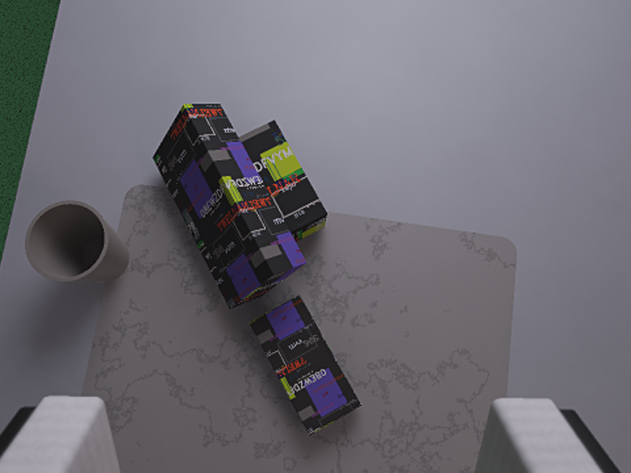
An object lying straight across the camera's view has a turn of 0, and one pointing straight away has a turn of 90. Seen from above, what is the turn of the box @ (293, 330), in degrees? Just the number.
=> 60
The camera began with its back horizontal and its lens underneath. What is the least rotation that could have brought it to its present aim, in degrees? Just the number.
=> 14
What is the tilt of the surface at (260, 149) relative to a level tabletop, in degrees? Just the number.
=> 0
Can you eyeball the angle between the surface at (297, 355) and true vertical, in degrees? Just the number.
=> 90
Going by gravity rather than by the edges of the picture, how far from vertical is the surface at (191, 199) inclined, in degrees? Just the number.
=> 40
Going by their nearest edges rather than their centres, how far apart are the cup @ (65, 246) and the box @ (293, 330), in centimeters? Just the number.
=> 12.7
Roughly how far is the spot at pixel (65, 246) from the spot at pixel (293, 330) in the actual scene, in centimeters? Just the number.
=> 21.8
